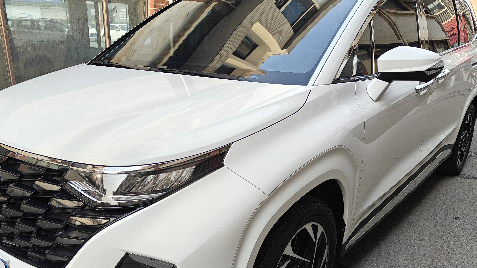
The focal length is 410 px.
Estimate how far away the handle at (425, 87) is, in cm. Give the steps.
Edge pixels: (415, 89), (434, 81)
Real size: about 12.0 cm
Apparent size = sqrt((434 - 415)^2 + (89 - 81)^2) = 21 px
Depth = focal length * real size / apparent size = 410 * 12.0 / 21 = 234.3 cm
